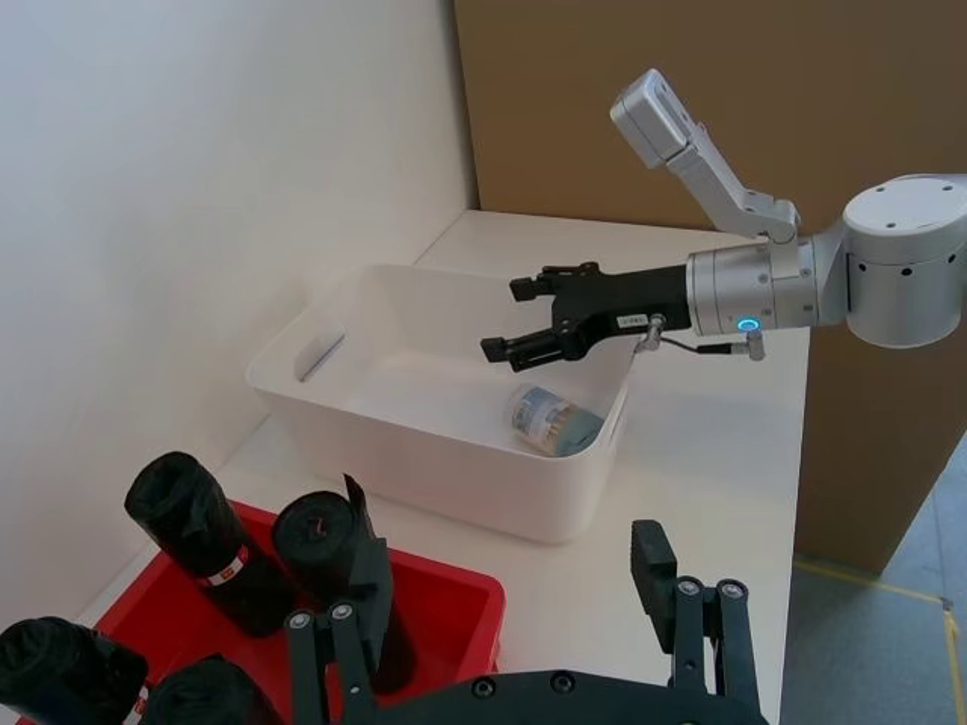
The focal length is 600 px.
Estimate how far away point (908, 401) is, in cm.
83.8
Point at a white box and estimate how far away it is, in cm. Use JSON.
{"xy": [387, 396], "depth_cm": 62.4}
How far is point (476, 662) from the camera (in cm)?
32.9
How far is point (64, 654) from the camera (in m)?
0.274
